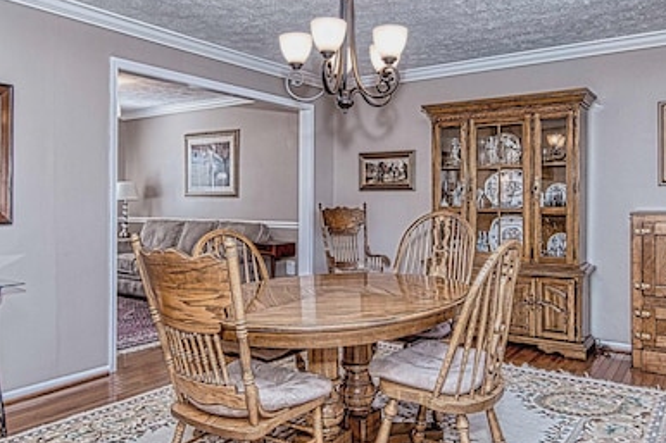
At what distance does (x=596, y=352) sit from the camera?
4.58 meters

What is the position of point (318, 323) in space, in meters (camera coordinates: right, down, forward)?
(-0.05, 0.36, 2.16)

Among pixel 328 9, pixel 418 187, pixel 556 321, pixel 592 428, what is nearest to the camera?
pixel 592 428

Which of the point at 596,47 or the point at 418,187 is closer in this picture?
the point at 596,47

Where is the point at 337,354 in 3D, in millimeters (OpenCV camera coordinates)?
(17, 536, 2495)

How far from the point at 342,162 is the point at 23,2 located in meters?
3.28

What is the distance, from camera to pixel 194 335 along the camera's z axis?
6.55ft

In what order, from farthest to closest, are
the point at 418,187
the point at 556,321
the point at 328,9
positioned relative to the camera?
the point at 418,187
the point at 556,321
the point at 328,9

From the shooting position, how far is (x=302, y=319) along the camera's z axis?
86.8 inches

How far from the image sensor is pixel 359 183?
587 cm

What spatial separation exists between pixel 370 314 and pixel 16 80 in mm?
2545

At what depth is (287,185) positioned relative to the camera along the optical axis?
6.71m

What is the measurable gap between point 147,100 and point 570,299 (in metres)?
5.43

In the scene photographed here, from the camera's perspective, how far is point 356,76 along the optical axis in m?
2.64

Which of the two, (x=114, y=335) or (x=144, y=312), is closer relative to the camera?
(x=114, y=335)

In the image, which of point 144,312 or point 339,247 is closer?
point 339,247

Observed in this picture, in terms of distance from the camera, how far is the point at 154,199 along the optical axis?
26.5 feet

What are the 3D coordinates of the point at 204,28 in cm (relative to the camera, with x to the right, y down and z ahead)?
(-90, -135, 414)

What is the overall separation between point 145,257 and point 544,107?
3.41 m

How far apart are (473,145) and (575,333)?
1.58 metres

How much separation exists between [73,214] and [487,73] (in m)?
3.47

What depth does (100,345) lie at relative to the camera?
399 cm

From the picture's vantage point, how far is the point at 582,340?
14.5 feet
